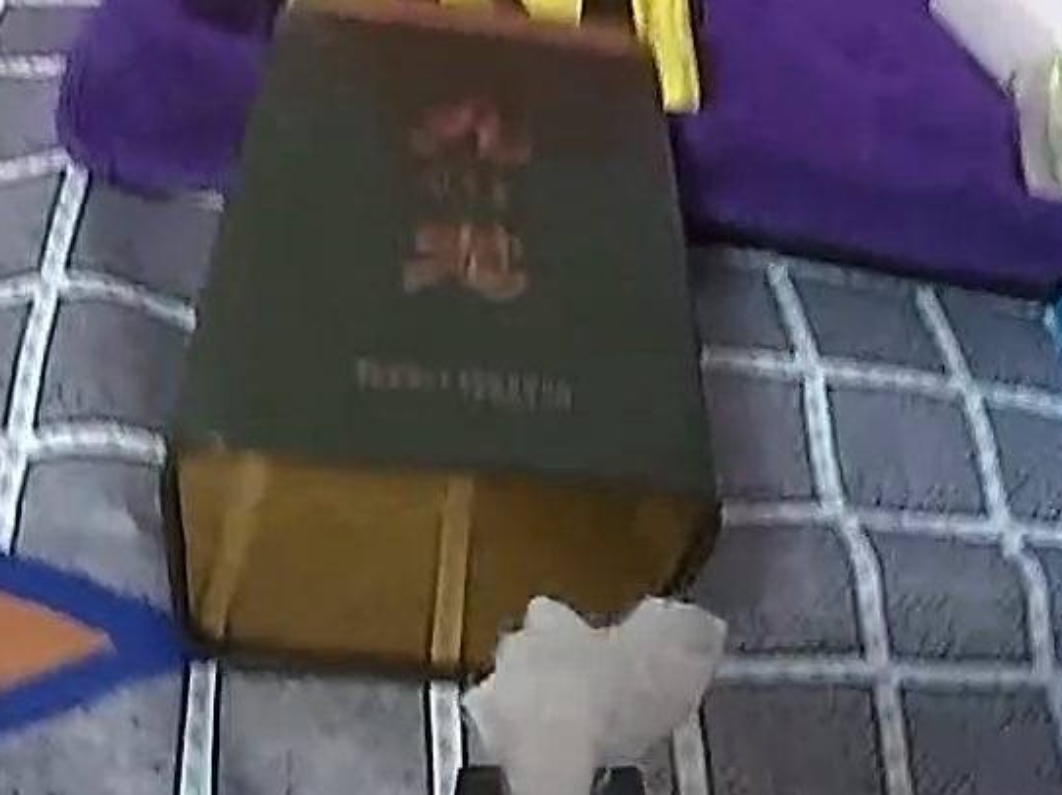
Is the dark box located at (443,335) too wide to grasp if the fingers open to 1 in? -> Yes.
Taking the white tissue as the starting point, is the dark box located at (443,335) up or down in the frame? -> Up.
